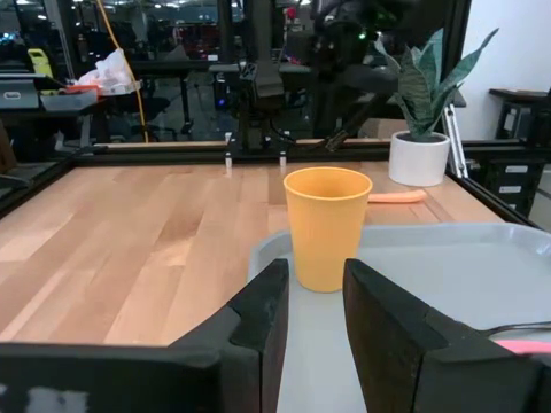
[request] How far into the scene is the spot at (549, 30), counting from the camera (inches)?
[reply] 105.4 in
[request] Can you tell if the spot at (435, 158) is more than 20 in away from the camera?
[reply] Yes
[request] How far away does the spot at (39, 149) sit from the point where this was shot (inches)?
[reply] 121.7 in
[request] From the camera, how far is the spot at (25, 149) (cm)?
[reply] 316.4 cm
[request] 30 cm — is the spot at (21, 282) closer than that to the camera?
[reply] No
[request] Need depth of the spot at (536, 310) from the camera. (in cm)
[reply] 35.5 cm
